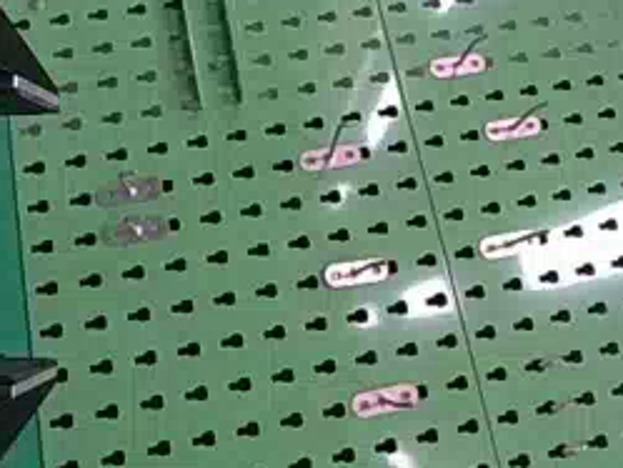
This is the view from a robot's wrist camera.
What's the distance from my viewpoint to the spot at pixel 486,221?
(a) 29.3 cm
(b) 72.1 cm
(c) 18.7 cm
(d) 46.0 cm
b
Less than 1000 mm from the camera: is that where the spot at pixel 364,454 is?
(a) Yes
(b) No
a
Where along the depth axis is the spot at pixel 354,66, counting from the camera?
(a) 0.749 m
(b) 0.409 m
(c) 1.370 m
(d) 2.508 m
a
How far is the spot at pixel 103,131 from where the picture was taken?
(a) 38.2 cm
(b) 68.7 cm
b
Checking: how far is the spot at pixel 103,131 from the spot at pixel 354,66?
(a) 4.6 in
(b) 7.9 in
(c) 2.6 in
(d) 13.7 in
d
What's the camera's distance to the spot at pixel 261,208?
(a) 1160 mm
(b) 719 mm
b
